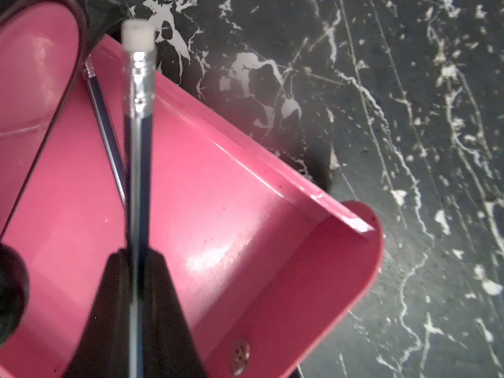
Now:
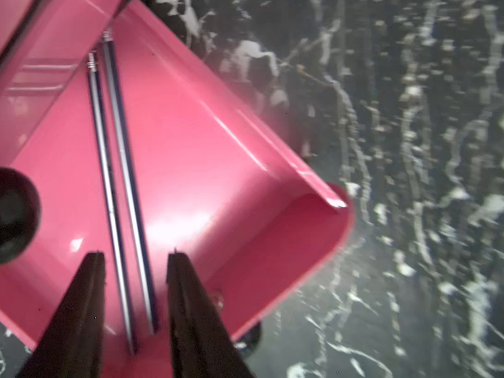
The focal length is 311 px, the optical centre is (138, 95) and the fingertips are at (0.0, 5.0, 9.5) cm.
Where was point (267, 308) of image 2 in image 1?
[302, 357]
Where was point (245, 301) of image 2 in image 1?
[275, 350]
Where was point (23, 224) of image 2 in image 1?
[9, 300]
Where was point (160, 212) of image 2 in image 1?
[171, 252]
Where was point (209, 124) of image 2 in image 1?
[209, 152]
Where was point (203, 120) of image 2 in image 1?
[202, 149]
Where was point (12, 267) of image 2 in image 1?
[31, 330]
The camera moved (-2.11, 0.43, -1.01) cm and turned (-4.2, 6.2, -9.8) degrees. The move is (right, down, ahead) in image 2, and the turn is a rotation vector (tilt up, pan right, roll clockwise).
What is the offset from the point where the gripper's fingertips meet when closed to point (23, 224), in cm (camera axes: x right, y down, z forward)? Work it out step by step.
Match in image 1: (9, 300)
Lens distortion: small
With the camera's turn undone = (9, 300) rotated by (4.2, -6.2, 9.8) degrees = (-58, 252)
Shift in x = -58 - 23 = -81 px
Pixels from centre = -58 - 138 = -196 px
Depth = (focal length * move right - pixels from centre * move ahead) / shift = (311 * (-2.11) - (-196) * (-1.01)) / (-81) = (-656.21 - 197.96) / (-81) = -854.17 / (-81) = 10.5 cm
Right of the camera ≈ -3.9 cm
Down from the camera ≈ 4.1 cm
Offset = (right, down, depth) - fingertips = (-3.9, 4.1, 10.5) - (0.0, 5.0, 9.5) = (-3.9, -0.9, 1.0) cm
Between the fingers? maybe
